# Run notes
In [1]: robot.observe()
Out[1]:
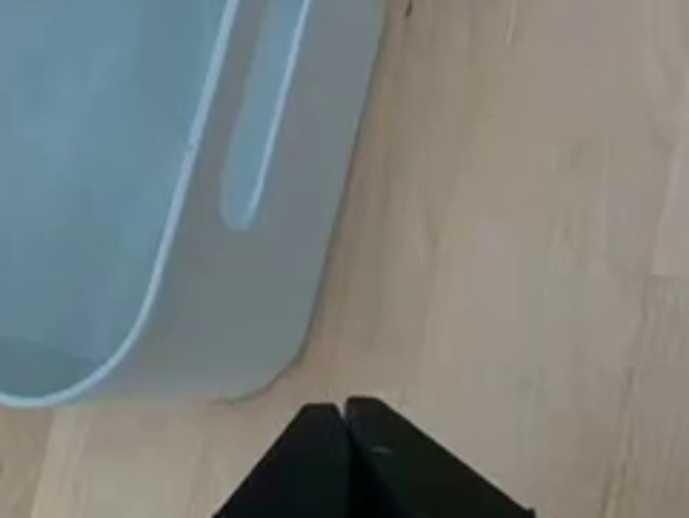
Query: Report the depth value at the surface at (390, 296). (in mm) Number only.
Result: 223
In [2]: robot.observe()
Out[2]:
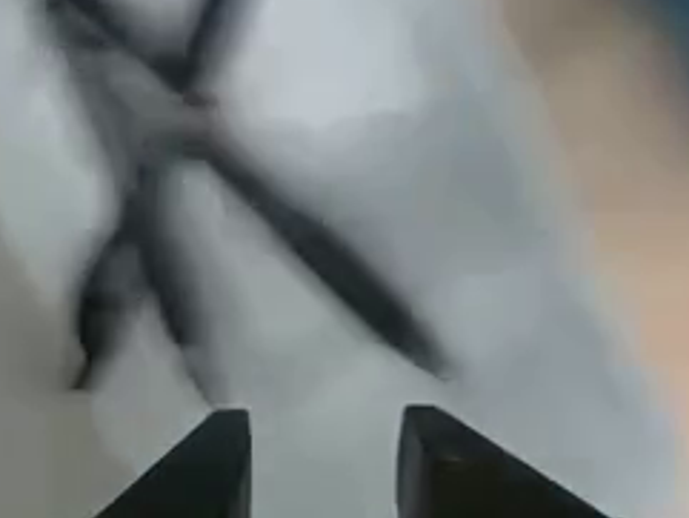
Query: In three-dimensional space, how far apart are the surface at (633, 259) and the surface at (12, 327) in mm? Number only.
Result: 156
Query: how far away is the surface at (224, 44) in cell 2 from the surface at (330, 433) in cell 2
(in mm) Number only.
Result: 102
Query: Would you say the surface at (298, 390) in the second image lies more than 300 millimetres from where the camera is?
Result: No.
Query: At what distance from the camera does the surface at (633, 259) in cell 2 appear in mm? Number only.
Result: 230
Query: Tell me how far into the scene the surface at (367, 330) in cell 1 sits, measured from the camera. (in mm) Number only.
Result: 223
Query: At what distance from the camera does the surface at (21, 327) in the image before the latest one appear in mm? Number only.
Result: 253
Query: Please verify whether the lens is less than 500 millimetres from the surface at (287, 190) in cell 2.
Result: Yes.
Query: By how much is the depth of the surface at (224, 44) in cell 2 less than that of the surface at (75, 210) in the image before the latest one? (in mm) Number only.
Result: 34
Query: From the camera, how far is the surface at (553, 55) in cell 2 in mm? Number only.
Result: 222
